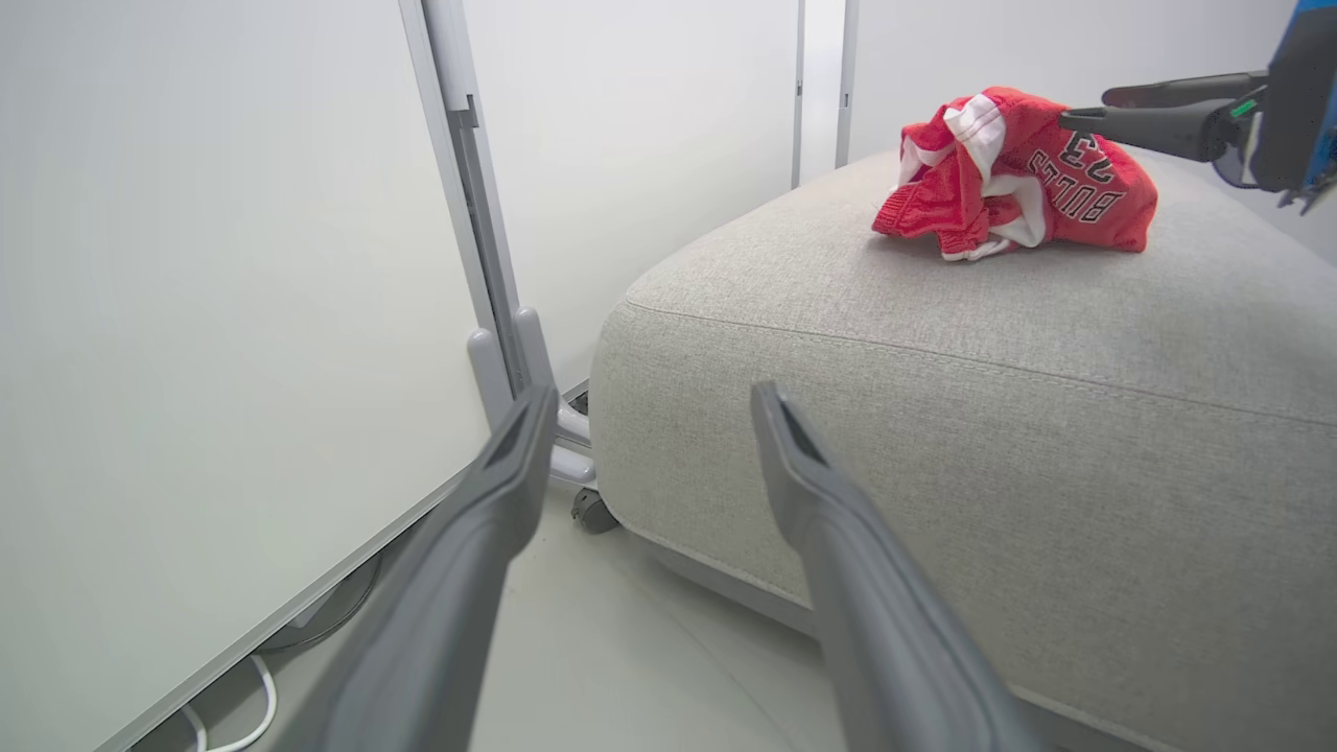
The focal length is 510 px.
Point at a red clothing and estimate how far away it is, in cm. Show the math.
Position in the image: (1037, 184)
Endpoints: (902, 149), (1147, 226)
Apparent size = sqrt((1147 - 902)**2 + (226 - 149)**2) = 257 px
Real size ~ 16.5 cm
Distance from the camera = focal length * real size / apparent size = 510 * 16.5 / 257 = 32.7 cm
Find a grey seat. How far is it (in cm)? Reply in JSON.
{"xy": [1065, 395], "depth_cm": 26.5}
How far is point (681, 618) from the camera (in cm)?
53.2
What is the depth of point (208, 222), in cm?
38.5
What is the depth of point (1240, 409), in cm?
23.1
